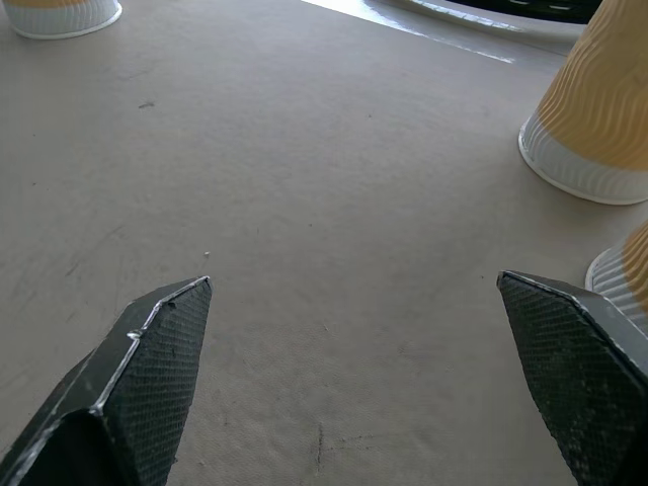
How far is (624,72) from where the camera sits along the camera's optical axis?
16.6 cm

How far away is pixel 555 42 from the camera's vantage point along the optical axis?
28.5cm

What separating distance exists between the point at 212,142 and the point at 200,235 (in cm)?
6.4

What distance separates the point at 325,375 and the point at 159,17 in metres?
0.298

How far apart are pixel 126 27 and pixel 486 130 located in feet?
0.867

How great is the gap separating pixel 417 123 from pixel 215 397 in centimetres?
17.6

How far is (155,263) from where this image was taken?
0.168 m

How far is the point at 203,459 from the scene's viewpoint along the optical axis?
0.123m

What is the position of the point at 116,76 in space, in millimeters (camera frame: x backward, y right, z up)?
(-255, -132, 109)

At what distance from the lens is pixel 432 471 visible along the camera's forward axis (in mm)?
120

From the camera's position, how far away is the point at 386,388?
0.446ft

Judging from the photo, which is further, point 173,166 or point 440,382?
point 173,166

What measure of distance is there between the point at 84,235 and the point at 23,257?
26 millimetres

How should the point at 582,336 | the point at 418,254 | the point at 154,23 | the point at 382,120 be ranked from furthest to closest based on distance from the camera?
the point at 154,23 > the point at 382,120 > the point at 418,254 > the point at 582,336

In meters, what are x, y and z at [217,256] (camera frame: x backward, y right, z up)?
(-0.170, -0.044, -0.005)

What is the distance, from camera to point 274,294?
0.159 metres

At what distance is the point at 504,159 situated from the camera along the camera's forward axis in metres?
0.206

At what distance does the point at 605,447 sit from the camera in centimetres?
6.3

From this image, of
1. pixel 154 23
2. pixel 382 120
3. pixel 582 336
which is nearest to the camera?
pixel 582 336

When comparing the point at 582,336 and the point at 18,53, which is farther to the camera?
the point at 18,53

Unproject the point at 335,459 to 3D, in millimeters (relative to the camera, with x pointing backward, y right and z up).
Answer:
(-123, 5, -67)

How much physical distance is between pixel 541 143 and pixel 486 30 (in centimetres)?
14.9
